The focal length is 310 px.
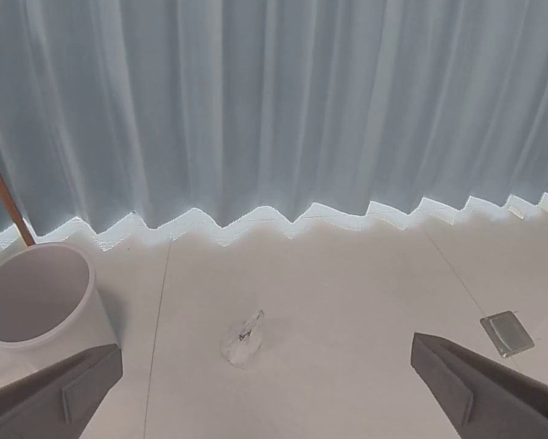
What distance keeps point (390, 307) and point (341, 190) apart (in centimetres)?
37.0

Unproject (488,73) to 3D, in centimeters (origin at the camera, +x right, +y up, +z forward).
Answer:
(58.6, 38.3, 70.0)

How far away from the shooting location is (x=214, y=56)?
1.983ft

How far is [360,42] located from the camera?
65.1 cm

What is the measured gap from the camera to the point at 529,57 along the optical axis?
0.662 metres

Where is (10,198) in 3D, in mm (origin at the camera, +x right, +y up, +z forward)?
(-613, 37, 600)

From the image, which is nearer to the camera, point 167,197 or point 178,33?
point 178,33

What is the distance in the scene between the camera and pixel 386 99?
72.0 centimetres

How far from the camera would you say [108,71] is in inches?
25.28

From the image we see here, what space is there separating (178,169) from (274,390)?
594 mm

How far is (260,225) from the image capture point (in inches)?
35.91

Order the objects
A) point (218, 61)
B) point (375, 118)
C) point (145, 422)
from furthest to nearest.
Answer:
point (375, 118) > point (218, 61) > point (145, 422)

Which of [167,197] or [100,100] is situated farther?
[167,197]

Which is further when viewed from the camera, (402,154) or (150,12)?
(402,154)

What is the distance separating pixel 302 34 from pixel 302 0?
74mm

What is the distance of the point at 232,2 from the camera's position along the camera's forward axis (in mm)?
561

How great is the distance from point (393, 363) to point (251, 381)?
0.284 metres

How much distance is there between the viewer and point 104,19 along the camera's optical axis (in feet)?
1.814

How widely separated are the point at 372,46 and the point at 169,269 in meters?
0.735

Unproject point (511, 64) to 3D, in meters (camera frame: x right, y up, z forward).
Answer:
(0.655, 0.410, 0.677)

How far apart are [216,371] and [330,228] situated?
0.502m

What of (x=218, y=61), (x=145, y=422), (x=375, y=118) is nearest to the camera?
(x=145, y=422)

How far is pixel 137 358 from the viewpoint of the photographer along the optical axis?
59.0 cm
